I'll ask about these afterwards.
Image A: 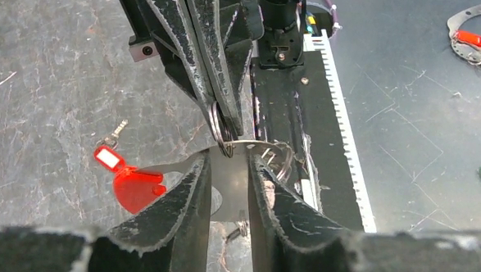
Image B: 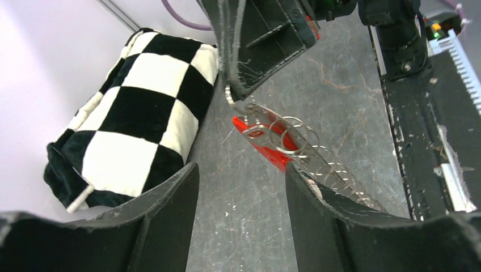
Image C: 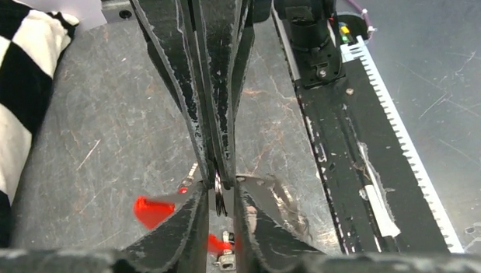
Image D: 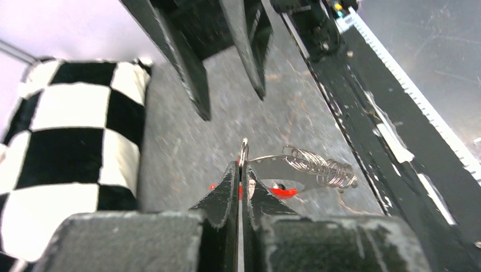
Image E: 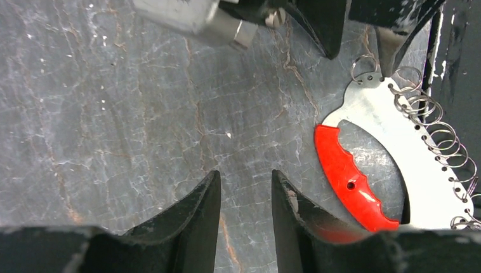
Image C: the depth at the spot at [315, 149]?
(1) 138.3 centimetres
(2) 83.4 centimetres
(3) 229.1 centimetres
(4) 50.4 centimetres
4
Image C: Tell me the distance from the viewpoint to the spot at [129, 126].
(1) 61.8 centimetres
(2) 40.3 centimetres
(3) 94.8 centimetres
1
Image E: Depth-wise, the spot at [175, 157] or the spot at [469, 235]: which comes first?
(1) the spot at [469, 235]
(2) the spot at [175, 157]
1
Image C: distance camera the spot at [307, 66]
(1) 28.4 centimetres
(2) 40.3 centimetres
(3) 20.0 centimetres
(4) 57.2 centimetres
4
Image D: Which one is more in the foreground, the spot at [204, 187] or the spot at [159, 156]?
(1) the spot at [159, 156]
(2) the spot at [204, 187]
2
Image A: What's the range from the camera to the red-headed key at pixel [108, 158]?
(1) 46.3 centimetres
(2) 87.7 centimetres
1
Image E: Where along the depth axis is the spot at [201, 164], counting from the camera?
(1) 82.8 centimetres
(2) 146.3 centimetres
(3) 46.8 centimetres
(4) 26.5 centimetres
4
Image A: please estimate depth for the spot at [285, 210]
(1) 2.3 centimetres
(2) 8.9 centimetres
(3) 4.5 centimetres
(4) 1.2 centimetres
2
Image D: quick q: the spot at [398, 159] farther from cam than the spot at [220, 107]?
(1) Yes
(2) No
2
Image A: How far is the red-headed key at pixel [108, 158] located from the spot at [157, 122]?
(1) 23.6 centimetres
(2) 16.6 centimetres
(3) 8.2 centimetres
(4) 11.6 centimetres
3
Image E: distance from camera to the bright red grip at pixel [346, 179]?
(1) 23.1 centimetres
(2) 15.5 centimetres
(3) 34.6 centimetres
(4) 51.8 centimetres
1
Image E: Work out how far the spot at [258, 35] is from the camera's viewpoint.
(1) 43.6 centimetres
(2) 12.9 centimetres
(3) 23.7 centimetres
3
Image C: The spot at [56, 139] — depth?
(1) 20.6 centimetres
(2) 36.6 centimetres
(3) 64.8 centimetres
3
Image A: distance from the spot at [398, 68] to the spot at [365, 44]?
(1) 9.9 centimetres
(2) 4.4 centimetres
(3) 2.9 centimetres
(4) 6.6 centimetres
4
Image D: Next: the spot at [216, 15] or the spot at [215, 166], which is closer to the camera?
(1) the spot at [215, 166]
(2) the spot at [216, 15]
2
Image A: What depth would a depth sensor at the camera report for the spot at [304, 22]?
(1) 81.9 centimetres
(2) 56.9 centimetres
2
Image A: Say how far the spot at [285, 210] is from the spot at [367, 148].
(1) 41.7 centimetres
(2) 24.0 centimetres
1
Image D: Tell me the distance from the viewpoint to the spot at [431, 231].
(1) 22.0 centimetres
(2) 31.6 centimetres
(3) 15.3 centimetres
2
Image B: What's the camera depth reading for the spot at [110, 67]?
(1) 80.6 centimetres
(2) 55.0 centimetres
1
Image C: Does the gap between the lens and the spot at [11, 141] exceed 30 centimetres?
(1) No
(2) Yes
2
